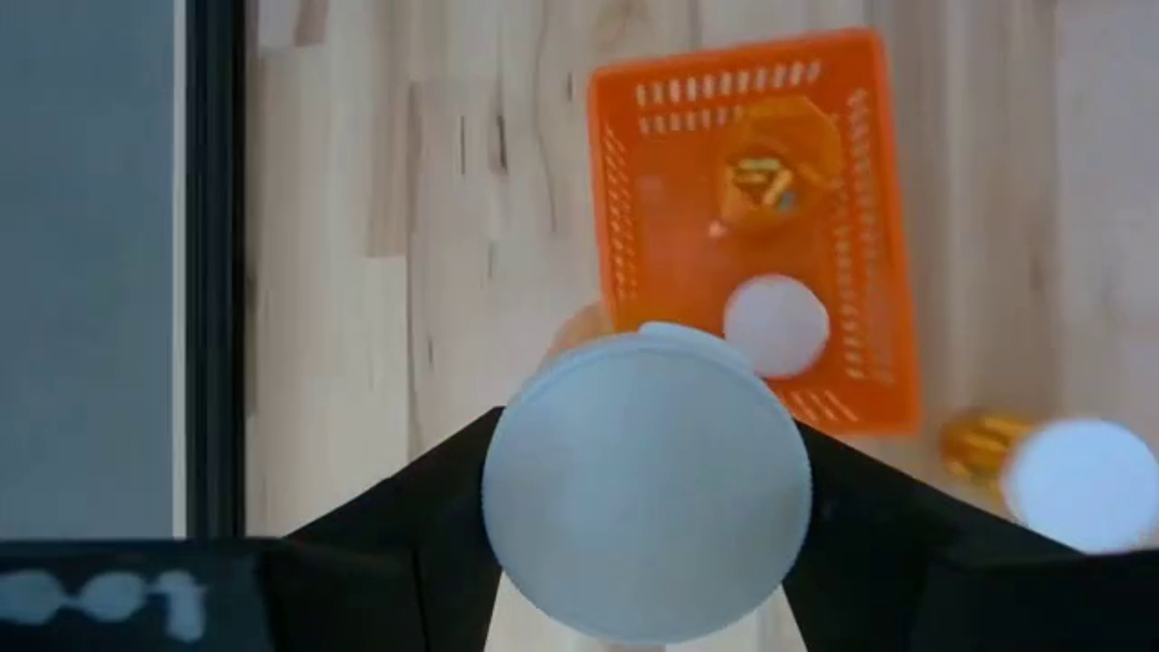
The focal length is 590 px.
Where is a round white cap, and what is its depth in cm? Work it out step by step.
Position in the image: (774, 310)
Edge pixels: (739, 287), (814, 361)
Apparent span = sqrt((814 - 739)^2 + (361 - 287)^2) = 105 px
True span ≈ 4.7 cm
Distance from the camera = focal length * true span / apparent span = 590 * 4.7 / 105 = 26.4 cm
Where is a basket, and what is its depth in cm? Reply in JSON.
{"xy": [678, 107], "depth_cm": 24.9}
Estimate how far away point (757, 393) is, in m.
0.076
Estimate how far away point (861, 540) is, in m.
0.069
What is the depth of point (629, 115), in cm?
25.1
